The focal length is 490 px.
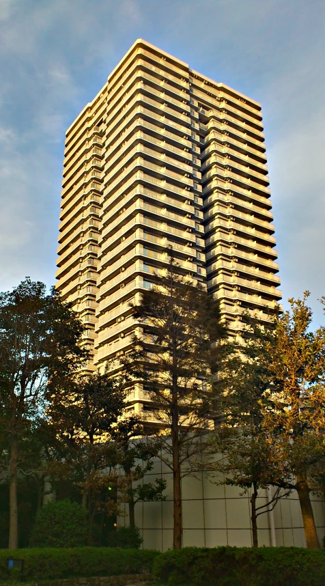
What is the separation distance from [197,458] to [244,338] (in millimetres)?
8350

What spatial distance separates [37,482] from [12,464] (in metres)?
7.05

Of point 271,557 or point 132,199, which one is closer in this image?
point 271,557

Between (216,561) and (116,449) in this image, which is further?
(116,449)

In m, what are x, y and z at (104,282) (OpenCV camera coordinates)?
(-9.48, -1.72, 79.94)

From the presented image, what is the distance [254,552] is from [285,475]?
12.8 feet

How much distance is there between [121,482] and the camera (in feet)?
94.9

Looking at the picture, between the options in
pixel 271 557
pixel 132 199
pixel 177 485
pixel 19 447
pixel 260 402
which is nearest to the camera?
pixel 271 557

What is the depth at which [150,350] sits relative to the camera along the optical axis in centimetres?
3250

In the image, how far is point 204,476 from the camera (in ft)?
98.0

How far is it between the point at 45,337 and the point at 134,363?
556 centimetres

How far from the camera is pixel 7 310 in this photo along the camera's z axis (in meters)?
29.1

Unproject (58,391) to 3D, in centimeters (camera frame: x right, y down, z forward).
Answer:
(-633, 600, 2995)

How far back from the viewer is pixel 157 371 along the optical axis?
29.3 m

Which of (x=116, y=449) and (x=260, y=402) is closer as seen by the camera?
(x=260, y=402)

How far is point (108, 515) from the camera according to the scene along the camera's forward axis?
29.7 metres

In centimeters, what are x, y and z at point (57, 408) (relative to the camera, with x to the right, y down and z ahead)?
(-640, 703, 3008)

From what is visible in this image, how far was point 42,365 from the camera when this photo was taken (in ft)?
96.7

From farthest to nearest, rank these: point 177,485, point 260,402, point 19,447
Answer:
point 19,447
point 177,485
point 260,402

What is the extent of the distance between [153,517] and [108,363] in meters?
11.3

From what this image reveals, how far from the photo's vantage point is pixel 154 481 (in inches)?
1318

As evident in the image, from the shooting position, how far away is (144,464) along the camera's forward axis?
34812 millimetres

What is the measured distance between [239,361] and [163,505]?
1243 cm
